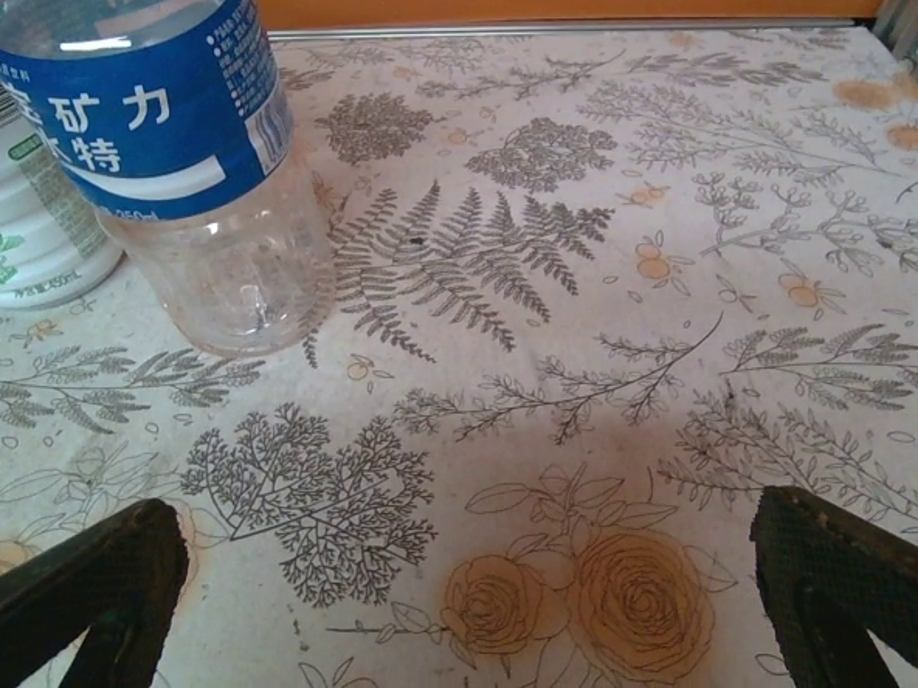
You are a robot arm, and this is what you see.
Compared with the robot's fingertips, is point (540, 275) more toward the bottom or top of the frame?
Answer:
Top
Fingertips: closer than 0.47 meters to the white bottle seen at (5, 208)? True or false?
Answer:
True
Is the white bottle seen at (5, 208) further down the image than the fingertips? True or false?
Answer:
False
